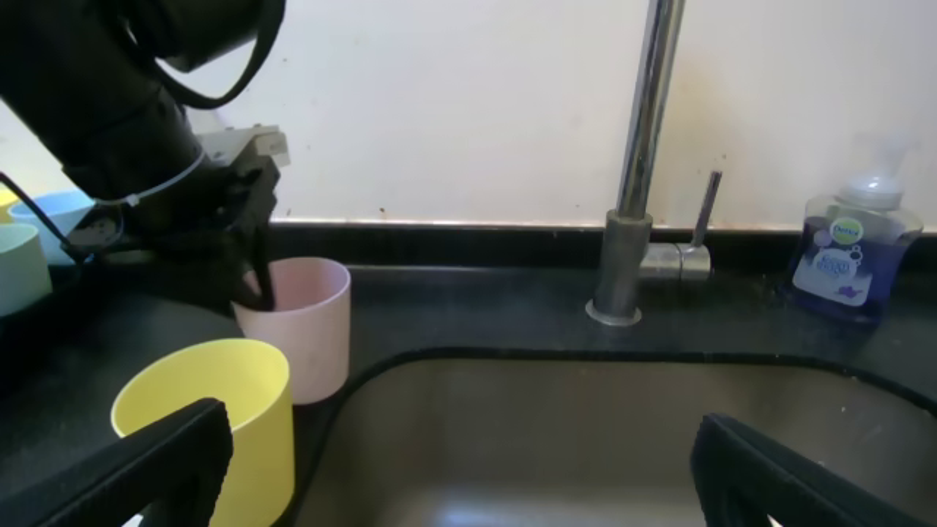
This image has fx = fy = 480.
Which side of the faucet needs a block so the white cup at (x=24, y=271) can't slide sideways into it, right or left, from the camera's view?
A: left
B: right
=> A
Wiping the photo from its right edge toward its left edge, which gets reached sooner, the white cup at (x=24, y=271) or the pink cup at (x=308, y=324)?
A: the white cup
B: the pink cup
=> B
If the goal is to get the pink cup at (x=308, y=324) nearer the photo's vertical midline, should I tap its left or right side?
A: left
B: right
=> A
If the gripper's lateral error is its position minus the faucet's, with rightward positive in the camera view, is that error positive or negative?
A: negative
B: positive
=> A
